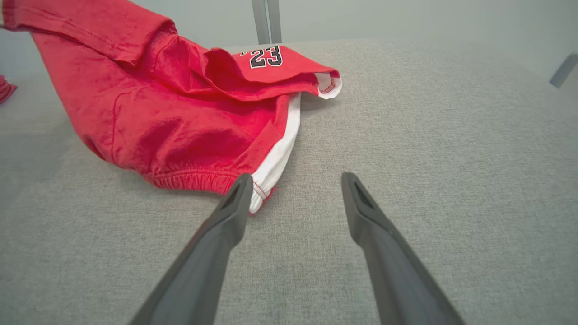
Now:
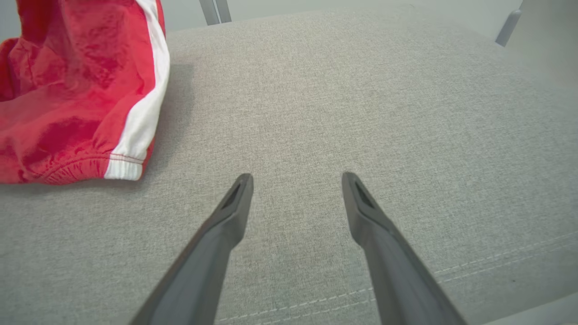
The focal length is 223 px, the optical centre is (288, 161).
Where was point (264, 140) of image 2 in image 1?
[328, 180]
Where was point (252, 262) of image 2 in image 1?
[312, 311]
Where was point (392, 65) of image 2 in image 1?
[459, 112]
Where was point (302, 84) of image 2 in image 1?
[365, 123]
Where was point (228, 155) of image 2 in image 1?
[291, 191]
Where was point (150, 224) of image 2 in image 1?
hidden
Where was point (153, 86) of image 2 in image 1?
moved
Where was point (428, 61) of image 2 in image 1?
[497, 111]
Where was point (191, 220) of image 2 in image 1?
[253, 256]
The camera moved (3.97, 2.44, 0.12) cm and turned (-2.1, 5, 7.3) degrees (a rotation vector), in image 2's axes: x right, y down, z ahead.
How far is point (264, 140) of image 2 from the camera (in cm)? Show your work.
Same point in image 1: (328, 180)
Lens distortion: small
With the camera's turn undone = (328, 180) rotated by (2.1, -5, -7.3) degrees = (310, 168)
Disparity in x = 310 - 264 = 46 px
Pixels from centre = 310 - 288 = 22 px
Depth = (focal length * move right - pixels from centre * move ahead) / disparity = (223 * 3.97 - 22 * 0.12) / 46 = (885.31 - 2.64) / 46 = 882.67 / 46 = 19.2 cm
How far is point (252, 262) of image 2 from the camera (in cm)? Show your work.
Same point in image 1: (312, 311)
Lens distortion: small
With the camera's turn undone = (312, 311) rotated by (2.1, -5, -7.3) degrees = (310, 295)
Disparity in x = 310 - 252 = 58 px
Pixels from centre = 310 - 288 = 22 px
Depth = (focal length * move right - pixels from centre * move ahead) / disparity = (223 * 3.97 - 22 * 0.12) / 58 = (885.31 - 2.64) / 58 = 882.67 / 58 = 15.2 cm
